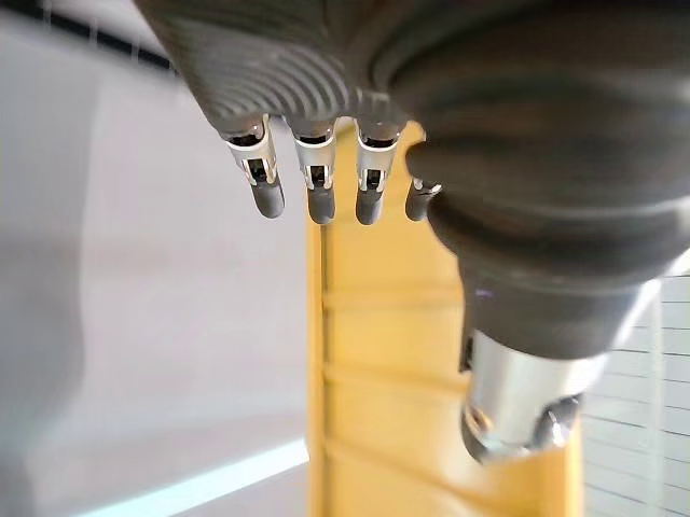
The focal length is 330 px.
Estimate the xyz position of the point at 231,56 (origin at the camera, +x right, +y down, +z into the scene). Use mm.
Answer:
(-28, -49, 75)

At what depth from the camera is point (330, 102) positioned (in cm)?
8.8

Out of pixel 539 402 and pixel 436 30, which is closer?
pixel 436 30

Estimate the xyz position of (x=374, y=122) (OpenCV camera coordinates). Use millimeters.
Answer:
(7, -48, 105)

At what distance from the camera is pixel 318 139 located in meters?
0.15

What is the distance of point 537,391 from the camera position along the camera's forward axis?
0.245 ft

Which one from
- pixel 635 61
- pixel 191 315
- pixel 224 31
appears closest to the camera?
pixel 635 61

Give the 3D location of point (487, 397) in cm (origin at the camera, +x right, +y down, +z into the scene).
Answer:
(3.8, 3.6, 9.3)

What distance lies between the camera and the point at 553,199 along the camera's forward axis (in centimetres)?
4.8

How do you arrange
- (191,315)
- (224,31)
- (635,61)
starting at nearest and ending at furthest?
(635,61) → (224,31) → (191,315)

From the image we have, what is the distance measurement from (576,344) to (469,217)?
0.03m

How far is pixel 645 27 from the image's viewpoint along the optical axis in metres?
0.04

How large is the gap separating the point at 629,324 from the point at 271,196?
162 mm

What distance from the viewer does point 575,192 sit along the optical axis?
48 mm

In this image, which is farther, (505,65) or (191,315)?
(191,315)

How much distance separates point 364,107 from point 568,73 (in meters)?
0.05

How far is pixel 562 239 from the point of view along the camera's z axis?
0.169ft

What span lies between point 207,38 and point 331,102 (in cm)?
3.1

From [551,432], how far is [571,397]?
0.01 m

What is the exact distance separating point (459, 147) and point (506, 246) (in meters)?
0.02

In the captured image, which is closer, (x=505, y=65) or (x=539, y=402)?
(x=505, y=65)

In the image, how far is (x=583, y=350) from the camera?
62 millimetres

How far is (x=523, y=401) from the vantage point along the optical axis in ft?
0.26
